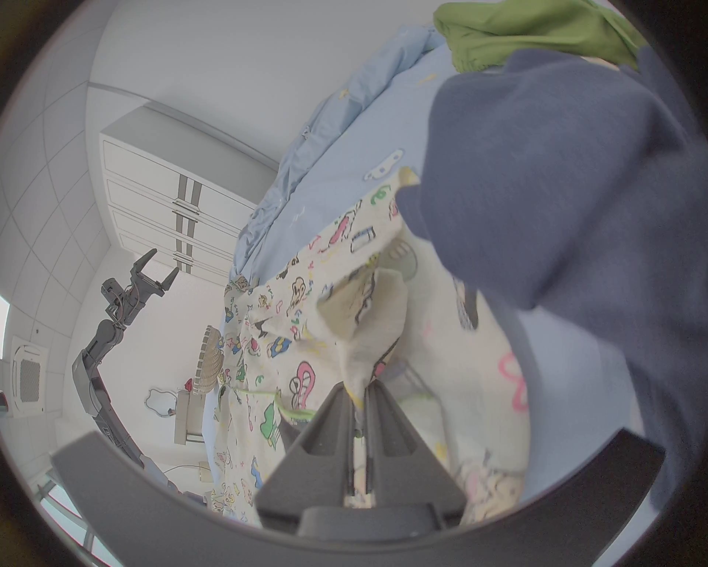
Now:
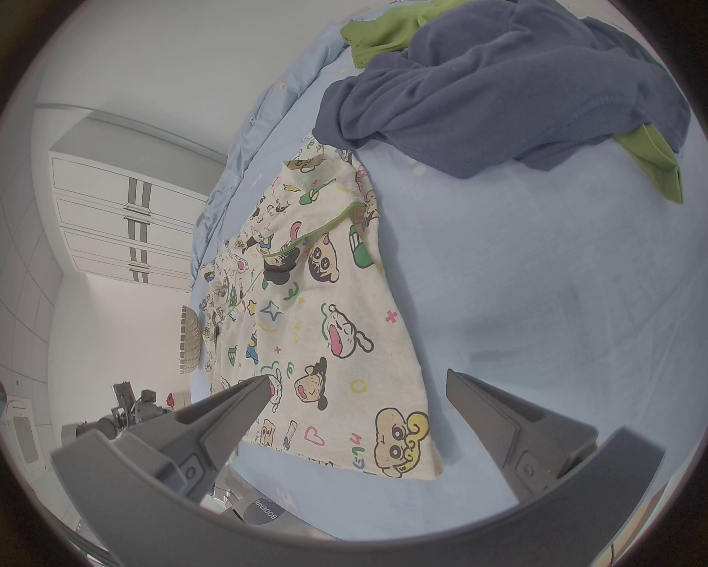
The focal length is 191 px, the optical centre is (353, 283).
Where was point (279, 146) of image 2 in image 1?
[331, 176]
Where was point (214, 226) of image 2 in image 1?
[255, 244]
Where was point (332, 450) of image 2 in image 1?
out of view
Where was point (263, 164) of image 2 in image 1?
[309, 195]
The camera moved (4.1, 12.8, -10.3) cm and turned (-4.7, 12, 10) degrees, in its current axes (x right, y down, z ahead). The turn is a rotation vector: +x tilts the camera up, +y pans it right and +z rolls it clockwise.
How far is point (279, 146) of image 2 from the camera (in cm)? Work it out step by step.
Same point in image 1: (331, 176)
Lens distortion: too large to triangulate
Depth ≈ 37.2 cm
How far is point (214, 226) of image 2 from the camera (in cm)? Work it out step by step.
Same point in image 1: (255, 244)
Lens distortion: too large to triangulate
Depth ≈ 74.8 cm
